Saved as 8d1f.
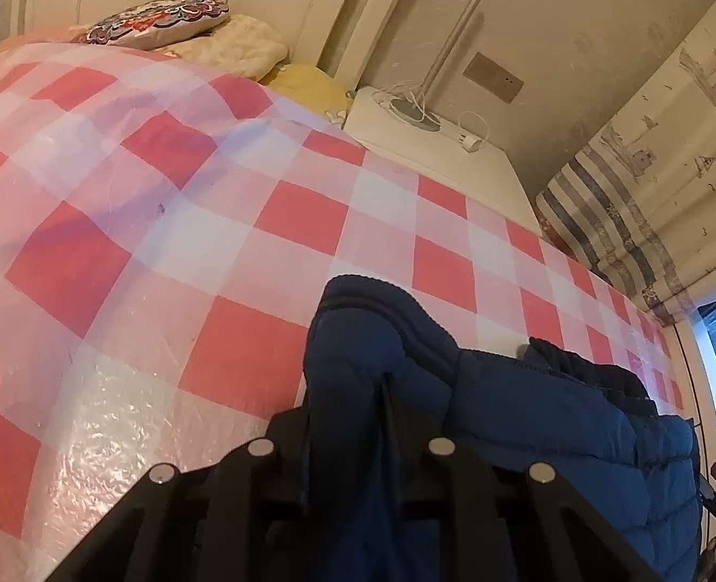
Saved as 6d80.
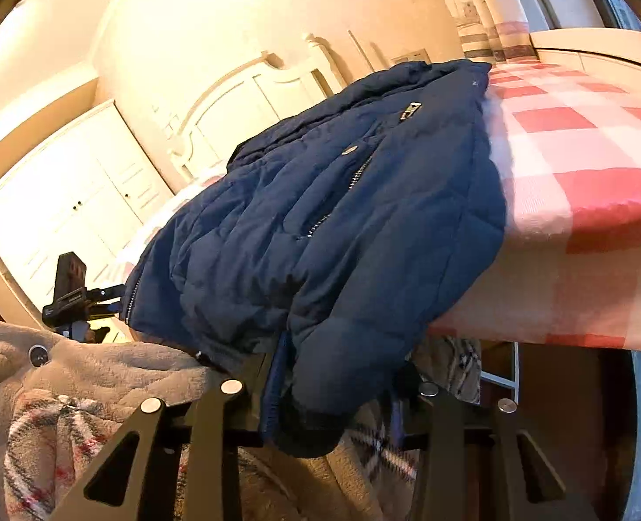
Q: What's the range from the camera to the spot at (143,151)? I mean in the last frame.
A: I'd say 206.8 cm.
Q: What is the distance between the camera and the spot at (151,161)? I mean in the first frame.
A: Close to 17.0 cm.
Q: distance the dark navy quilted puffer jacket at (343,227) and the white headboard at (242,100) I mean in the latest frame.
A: Roughly 163.9 cm.
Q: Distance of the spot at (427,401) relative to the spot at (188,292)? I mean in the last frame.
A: Roughly 15.3 cm.
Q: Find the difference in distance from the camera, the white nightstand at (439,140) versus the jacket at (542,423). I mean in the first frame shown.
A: Estimated 61.6 cm.
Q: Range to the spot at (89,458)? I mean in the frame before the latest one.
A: Roughly 9.6 cm from the viewpoint.
